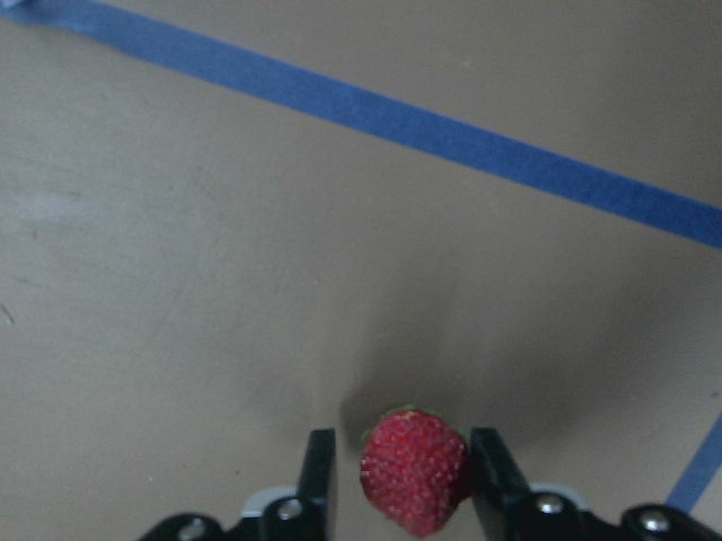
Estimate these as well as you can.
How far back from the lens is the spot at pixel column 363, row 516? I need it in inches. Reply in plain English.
Estimated at 6.7in.
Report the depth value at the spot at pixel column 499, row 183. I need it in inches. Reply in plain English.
5.4in.
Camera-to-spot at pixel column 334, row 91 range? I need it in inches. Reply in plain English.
5.2in, roughly.
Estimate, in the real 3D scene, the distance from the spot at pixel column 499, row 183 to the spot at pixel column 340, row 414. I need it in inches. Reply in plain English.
That's roughly 3.2in.
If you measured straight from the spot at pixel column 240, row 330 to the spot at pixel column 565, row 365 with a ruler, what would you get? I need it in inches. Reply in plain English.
Roughly 3.8in in a straight line.
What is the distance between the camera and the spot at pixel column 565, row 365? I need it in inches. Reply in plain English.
About 6.0in.
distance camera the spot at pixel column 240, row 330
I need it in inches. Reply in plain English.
It's roughly 6.0in from the lens.
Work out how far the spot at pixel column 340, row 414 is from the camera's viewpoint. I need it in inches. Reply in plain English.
The depth is 6.3in.
